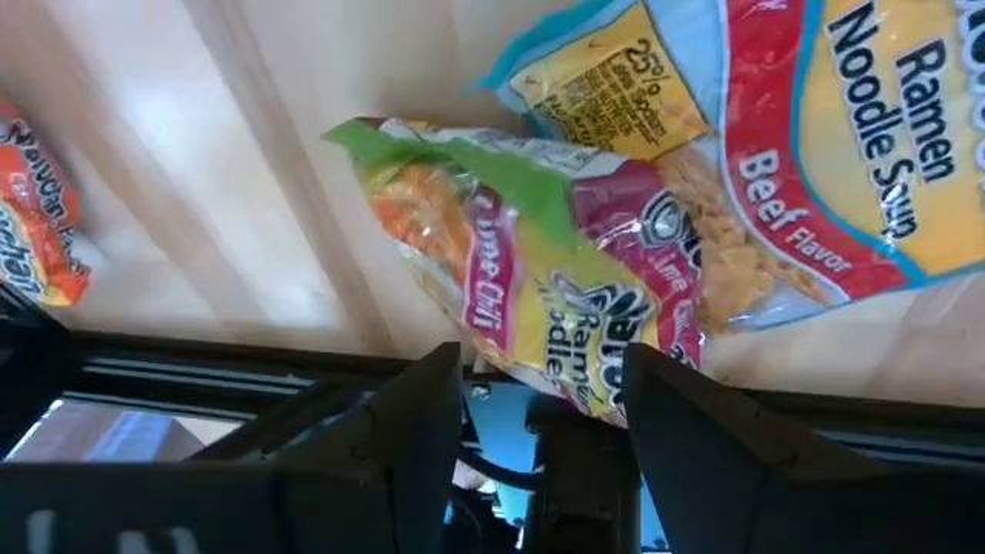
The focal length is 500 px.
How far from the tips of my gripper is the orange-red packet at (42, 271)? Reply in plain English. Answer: Looks like 9.8 inches.
